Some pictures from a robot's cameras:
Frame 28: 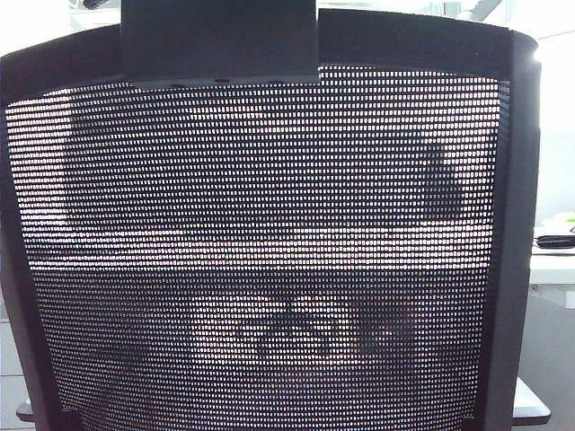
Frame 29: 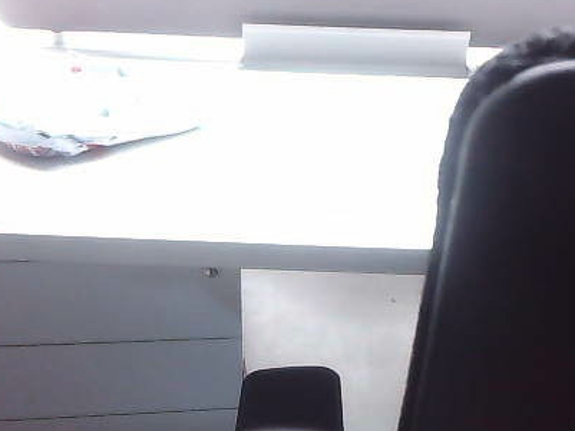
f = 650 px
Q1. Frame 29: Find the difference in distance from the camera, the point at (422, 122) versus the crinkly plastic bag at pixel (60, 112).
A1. 11.5 cm

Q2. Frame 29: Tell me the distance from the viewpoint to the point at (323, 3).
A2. 110.0 cm

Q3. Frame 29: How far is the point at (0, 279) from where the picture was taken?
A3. 82.8 cm

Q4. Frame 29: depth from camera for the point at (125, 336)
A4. 86.6 cm

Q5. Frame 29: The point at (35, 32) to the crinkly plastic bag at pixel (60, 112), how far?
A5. 53.0 cm

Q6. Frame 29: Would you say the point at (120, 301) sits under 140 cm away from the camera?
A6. Yep

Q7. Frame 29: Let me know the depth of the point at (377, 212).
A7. 57.8 cm

